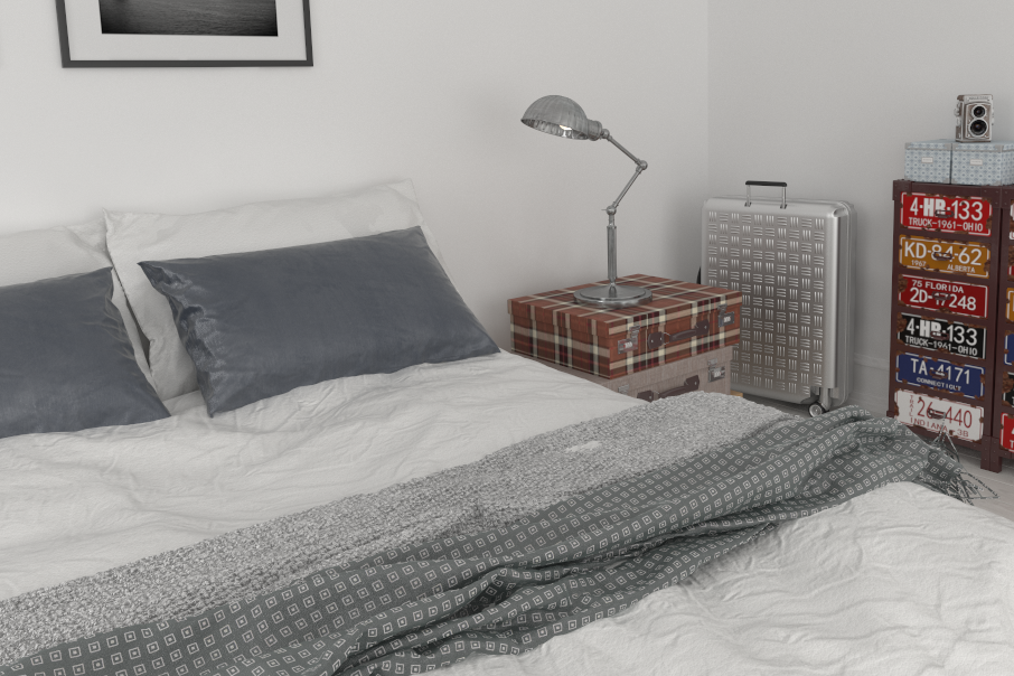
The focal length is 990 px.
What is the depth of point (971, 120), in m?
3.224
